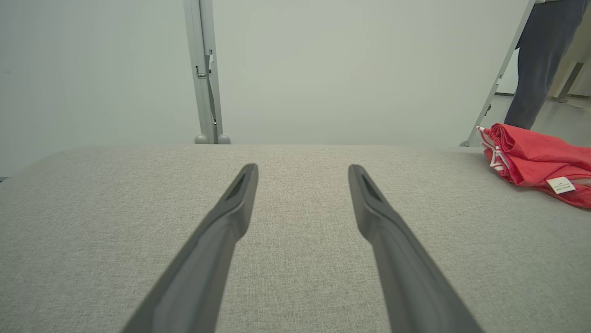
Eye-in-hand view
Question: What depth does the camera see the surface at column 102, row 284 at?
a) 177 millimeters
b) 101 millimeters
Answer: a

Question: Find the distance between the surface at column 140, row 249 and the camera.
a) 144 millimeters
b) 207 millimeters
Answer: b

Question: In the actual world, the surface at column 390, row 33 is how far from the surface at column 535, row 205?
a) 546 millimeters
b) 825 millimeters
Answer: a

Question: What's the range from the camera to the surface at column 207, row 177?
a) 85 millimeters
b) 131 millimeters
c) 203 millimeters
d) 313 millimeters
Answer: d

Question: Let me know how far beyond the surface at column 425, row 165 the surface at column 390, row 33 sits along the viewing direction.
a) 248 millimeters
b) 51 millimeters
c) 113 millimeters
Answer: a

